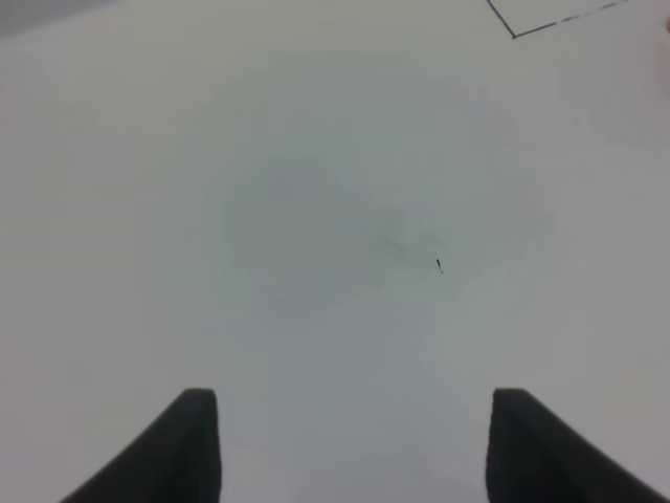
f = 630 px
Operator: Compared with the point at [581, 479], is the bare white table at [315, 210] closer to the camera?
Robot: No
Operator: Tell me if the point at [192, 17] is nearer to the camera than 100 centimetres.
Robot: Yes
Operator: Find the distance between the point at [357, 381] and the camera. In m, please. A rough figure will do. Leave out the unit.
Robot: 0.36
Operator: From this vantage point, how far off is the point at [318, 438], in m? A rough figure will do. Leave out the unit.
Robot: 0.35
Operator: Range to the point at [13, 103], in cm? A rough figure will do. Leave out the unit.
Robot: 53
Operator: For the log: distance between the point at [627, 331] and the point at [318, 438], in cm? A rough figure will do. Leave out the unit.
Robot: 18
